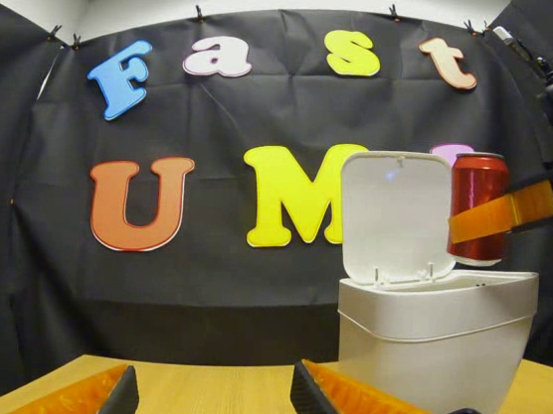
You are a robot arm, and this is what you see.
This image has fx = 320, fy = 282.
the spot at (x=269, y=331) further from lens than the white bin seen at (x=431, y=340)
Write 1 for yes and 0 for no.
1
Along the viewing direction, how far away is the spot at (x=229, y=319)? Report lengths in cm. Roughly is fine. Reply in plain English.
The distance from the camera to the spot at (x=229, y=319) is 69 cm.
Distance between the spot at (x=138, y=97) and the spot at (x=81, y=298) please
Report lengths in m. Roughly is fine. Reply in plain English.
Measured point to point, the spot at (x=138, y=97) and the spot at (x=81, y=298) are 0.69 m apart.
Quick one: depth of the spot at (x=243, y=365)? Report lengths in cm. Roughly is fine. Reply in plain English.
From the viewpoint of this photo, the spot at (x=243, y=365) is 67 cm away.
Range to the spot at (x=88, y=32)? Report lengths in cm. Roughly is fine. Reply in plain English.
Measured from the camera, the spot at (x=88, y=32) is 93 cm away.
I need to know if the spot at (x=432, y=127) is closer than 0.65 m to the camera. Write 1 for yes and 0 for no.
0
